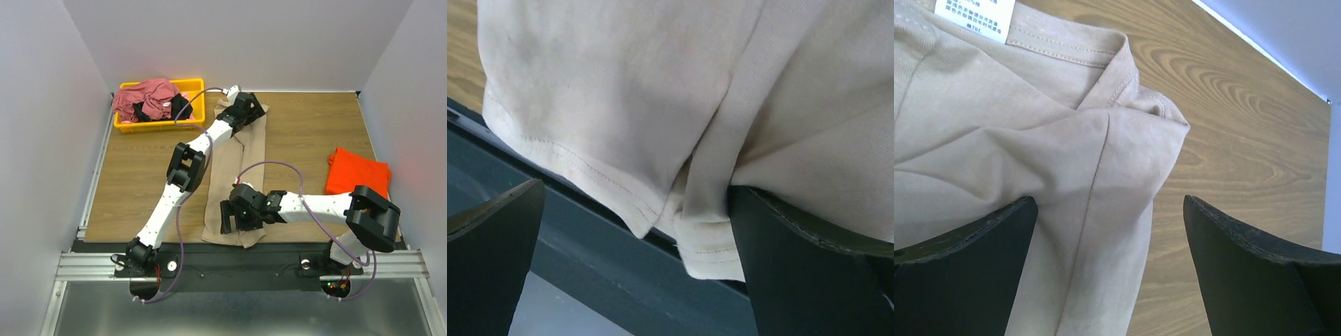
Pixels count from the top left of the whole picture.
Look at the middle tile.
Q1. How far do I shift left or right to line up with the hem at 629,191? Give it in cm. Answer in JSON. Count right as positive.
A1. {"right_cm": -0.3}

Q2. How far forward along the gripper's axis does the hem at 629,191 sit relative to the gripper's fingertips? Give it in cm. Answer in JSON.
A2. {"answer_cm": 0.6}

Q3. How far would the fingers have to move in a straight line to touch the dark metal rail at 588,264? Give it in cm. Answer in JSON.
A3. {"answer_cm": 12.8}

